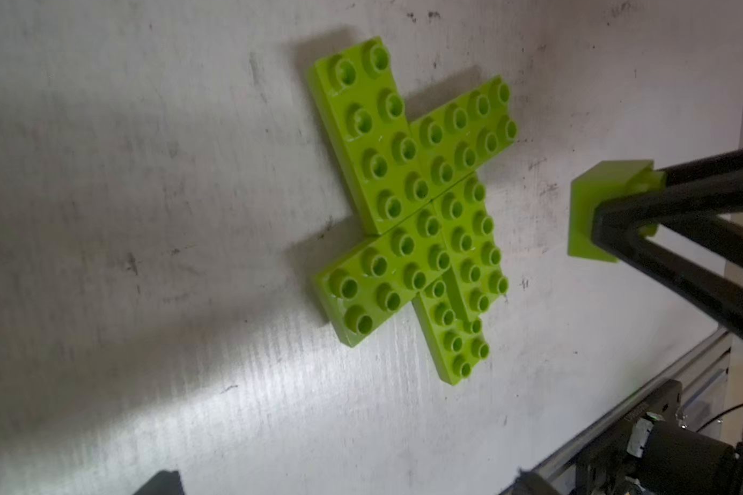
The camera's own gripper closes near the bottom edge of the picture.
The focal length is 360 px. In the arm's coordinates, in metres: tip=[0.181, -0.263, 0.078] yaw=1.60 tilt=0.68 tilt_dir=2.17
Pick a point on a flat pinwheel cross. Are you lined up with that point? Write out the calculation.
Flat pinwheel cross: pixel (415, 205)
Spot straight below the gripper: (259, 402)
Offset right in the image ≈ 0.063 m
Offset up in the image ≈ 0.075 m
Image right, in the arm's axes = (cos(yaw), sin(yaw)) = (cos(1.60), sin(1.60)) = (-0.029, 1.000)
Image up, in the arm's axes = (-sin(yaw), cos(yaw)) = (-1.000, -0.029)
Move = offset right × image right + offset up × image up = 0.063 × (-0.029, 1.000) + 0.075 × (-1.000, -0.029) = (-0.077, 0.061) m
Target = tip + move = (0.181, -0.263) + (-0.077, 0.061) = (0.104, -0.202) m
Length of the move = √((-0.077)² + 0.061²) = 0.098 m
Lined up (within 0.02 m)? 0.098 ≥ 0.02, so no
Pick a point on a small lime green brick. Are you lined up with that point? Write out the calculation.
Small lime green brick: pixel (587, 210)
Spot straight below the gripper: (259, 402)
Offset right in the image ≈ 0.122 m
Offset up in the image ≈ 0.072 m
Image right, in the arm's axes = (cos(yaw), sin(yaw)) = (cos(1.60), sin(1.60)) = (-0.029, 1.000)
Image up, in the arm's axes = (-sin(yaw), cos(yaw)) = (-1.000, -0.029)
Move = offset right × image right + offset up × image up = 0.122 × (-0.029, 1.000) + 0.072 × (-1.000, -0.029) = (-0.076, 0.120) m
Target = tip + move = (0.181, -0.263) + (-0.076, 0.120) = (0.105, -0.143) m
Length of the move = √((-0.076)² + 0.120²) = 0.142 m
Lined up (within 0.02 m)? 0.142 ≥ 0.02, so no
